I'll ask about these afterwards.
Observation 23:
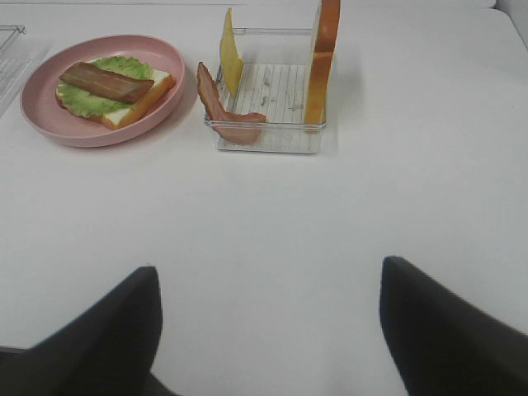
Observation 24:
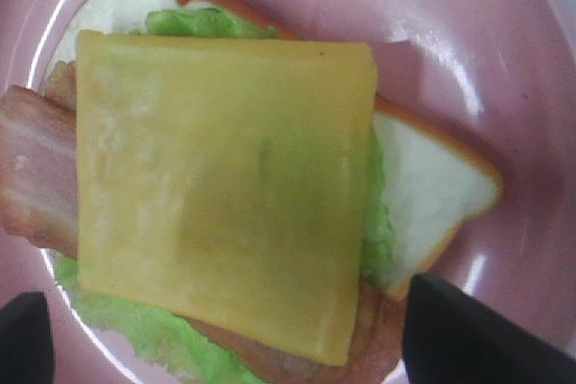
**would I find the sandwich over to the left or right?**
right

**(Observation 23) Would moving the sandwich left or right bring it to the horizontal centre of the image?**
right

